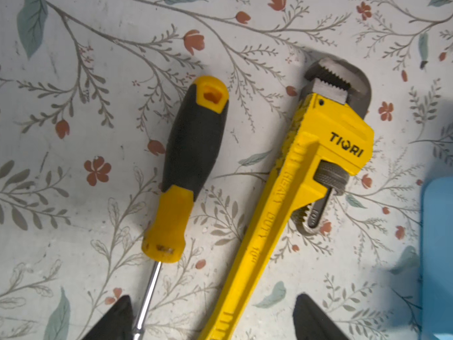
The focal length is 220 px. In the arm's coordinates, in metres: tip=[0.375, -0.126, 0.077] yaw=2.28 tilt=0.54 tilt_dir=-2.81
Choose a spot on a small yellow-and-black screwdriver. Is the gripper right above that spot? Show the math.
Small yellow-and-black screwdriver: at (194, 142)
Where the gripper would land: (190, 261)
Gap right in the image ≈ -0.002 m
Gap up in the image ≈ 0.073 m
Image right, in the arm's axes = (cos(yaw), sin(yaw)) = (cos(2.28), sin(2.28)) = (-0.651, 0.759)
Image up, in the arm's axes = (-sin(yaw), cos(yaw)) = (-0.759, -0.651)
Move = gap right × image right + gap up × image up = -0.002 × (-0.651, 0.759) + 0.073 × (-0.759, -0.651) = (-0.054, -0.049) m
Target = tip + move = (0.375, -0.126) + (-0.054, -0.049) = (0.321, -0.175) m
Length of the move = √((-0.054)² + (-0.049)²) = 0.073 m
Lined up (within 0.02 m)? 0.073 ≥ 0.02, so no
